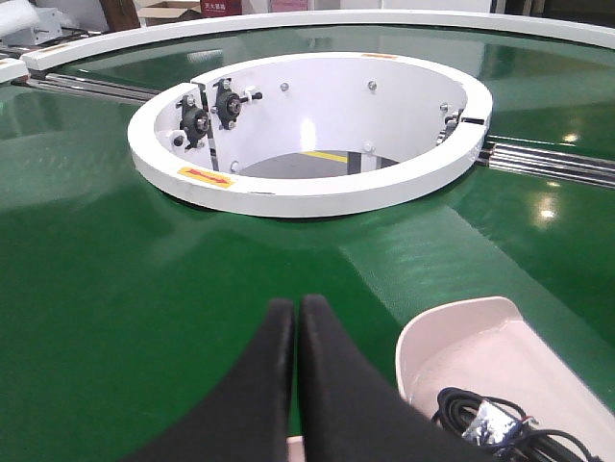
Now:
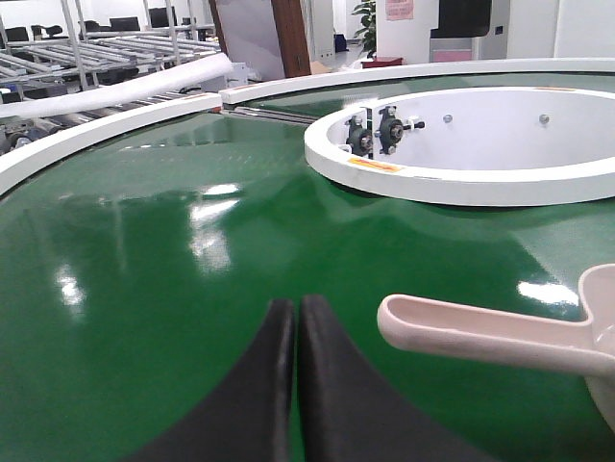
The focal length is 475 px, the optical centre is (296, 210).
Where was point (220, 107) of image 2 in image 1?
[26, 75]
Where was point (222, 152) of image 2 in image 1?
[30, 151]
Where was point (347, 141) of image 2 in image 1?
[181, 125]
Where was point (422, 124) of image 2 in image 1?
[259, 95]
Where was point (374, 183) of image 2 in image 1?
[207, 198]
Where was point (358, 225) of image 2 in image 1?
[194, 255]
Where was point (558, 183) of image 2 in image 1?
[382, 189]
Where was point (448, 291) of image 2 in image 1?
hidden
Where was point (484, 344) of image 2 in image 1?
out of view
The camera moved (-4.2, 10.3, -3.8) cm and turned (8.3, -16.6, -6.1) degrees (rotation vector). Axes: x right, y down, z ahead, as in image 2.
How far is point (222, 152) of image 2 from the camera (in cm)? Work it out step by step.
Same point in image 1: (30, 151)
Lens distortion: small
With the camera's turn undone = (30, 151) rotated by (-8.3, 16.6, 6.1) degrees = (194, 205)
Parallax in y = 205 - 152 = 53 px
Pixels from centre = 205 - 210 = -5 px
Depth = (focal length · move down - pixels from centre · move ahead) / parallax = (475 · 10.3 - (-5) · (-3.8)) / 53 = (4892.5 - 19) / 53 = 4873.5 / 53 = 92.0 cm
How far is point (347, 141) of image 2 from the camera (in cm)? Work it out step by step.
Same point in image 1: (181, 125)
Lens distortion: small
With the camera's turn undone = (181, 125) rotated by (-8.3, 16.6, 6.1) degrees = (327, 192)
Parallax in y = 192 - 141 = 51 px
Pixels from centre = 192 - 210 = -18 px
Depth = (focal length · move down - pixels from centre · move ahead) / parallax = (475 · 10.3 - (-18) · (-3.8)) / 51 = (4892.5 - 68.4) / 51 = 4824.1 / 51 = 94.6 cm
